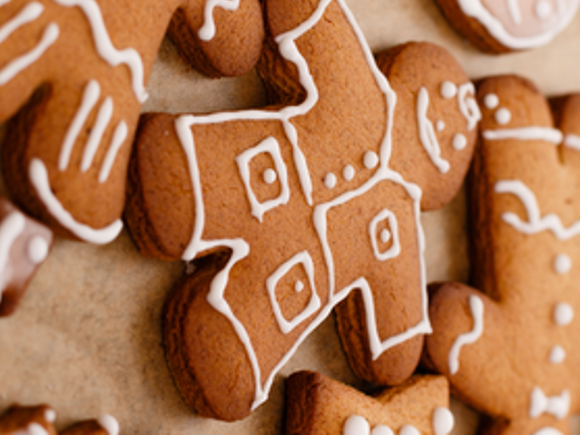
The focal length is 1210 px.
What's the actual width across the gingerbread cookie located at (302, 202)?
0.096 m
camera to the gingerbread cookie located at (302, 202) distance pls
0.285 m
